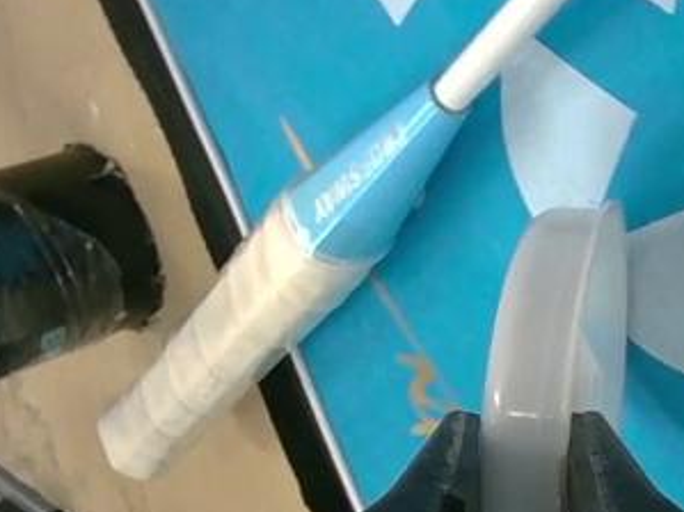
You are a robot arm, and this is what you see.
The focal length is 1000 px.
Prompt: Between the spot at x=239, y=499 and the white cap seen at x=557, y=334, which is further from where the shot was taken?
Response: The spot at x=239, y=499

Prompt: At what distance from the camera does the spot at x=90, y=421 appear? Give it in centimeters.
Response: 47.6 centimeters

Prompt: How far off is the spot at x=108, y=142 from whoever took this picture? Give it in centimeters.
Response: 35.6 centimeters

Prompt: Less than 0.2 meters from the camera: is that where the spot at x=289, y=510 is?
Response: No

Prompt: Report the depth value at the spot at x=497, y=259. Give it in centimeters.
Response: 20.5 centimeters

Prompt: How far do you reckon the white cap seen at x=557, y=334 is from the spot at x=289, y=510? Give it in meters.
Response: 0.230 meters

